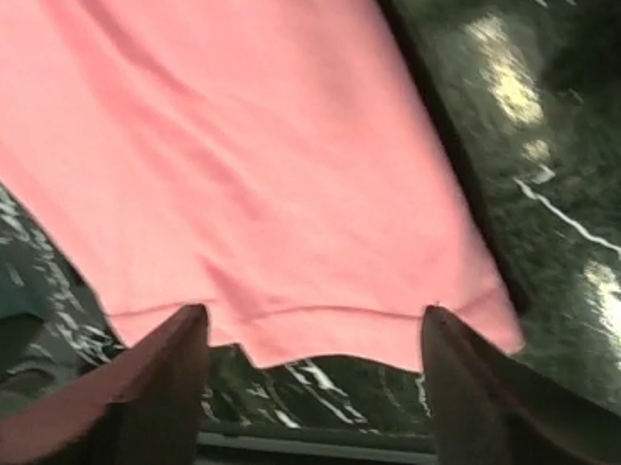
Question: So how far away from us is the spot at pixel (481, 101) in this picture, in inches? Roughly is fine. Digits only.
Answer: 7

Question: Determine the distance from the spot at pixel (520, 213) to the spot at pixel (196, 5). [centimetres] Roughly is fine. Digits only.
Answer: 11

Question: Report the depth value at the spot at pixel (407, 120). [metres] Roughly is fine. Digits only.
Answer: 0.18

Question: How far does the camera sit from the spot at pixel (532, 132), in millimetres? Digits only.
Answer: 168

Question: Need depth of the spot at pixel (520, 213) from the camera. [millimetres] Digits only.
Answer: 187

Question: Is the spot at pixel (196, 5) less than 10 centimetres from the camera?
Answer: No

